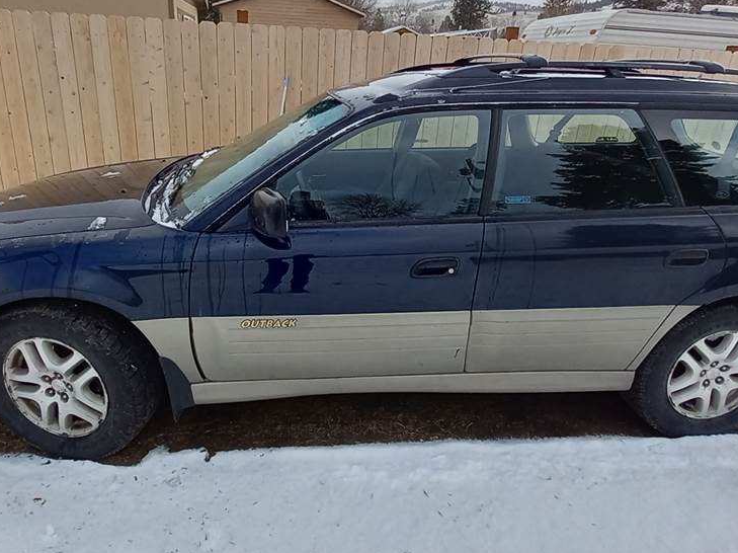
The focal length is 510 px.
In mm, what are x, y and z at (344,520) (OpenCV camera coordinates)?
(-104, 956, 2118)

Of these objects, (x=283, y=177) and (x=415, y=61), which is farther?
(x=415, y=61)

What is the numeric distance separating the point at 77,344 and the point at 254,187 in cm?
100

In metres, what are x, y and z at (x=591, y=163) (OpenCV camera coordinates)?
(1.01, -0.52, 2.36)

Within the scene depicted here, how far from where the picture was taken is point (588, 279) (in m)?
2.32

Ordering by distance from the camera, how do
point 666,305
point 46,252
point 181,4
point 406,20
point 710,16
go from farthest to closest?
point 406,20 → point 181,4 → point 710,16 → point 666,305 → point 46,252

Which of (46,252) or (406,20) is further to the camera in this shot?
(406,20)

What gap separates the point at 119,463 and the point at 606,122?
270 cm

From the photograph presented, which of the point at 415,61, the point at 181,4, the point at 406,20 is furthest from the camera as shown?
the point at 406,20

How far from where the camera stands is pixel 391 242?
2.14 meters

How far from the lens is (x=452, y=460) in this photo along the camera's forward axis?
7.98ft

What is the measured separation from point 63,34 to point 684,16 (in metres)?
11.9

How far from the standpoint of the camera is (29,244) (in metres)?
2.03

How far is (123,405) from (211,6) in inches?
943

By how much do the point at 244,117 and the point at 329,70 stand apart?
3.51 feet

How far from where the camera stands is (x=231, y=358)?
7.37 ft

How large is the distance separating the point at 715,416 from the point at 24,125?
20.0 feet

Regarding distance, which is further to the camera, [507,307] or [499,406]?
[499,406]

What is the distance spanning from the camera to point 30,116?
491 centimetres

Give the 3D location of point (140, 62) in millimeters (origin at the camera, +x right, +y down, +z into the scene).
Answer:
(-2337, -2182, 4945)

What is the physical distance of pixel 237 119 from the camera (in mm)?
5431

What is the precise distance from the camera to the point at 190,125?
533 centimetres

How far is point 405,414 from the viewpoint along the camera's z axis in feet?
9.01
